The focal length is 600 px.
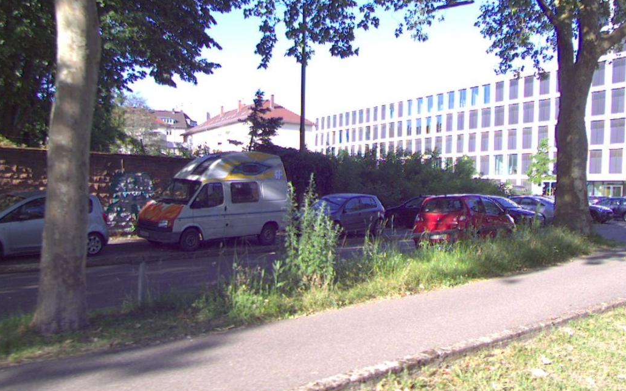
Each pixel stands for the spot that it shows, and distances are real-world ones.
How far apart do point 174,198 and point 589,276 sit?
10.4 m

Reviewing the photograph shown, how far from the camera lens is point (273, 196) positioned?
705 inches

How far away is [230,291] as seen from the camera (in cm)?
643

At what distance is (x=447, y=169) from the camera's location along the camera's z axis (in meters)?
45.1

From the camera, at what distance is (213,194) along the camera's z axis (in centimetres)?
1712

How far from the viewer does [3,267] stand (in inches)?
226

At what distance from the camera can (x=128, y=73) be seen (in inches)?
896

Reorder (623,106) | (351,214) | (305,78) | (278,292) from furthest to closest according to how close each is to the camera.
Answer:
1. (623,106)
2. (305,78)
3. (351,214)
4. (278,292)

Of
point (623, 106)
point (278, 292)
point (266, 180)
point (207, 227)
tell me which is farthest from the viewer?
point (623, 106)

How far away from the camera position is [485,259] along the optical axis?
32.6 feet

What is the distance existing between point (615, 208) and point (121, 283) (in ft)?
117

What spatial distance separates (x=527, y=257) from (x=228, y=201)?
8511 millimetres

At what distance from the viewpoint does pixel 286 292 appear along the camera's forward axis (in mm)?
6951

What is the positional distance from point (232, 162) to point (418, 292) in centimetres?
1014

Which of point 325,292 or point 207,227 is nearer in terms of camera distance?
point 325,292

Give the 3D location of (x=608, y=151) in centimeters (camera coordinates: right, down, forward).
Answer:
(3466, -494, 7244)

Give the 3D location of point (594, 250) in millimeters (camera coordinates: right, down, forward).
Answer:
(6072, 1156, 13294)

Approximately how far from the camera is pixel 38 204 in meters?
14.2

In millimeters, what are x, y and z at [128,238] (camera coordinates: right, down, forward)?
(-5423, 1212, 17508)

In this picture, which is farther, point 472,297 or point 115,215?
point 115,215

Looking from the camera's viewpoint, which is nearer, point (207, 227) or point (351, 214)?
point (207, 227)

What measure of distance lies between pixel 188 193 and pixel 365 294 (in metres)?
9.66

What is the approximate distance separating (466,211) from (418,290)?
7.63 metres
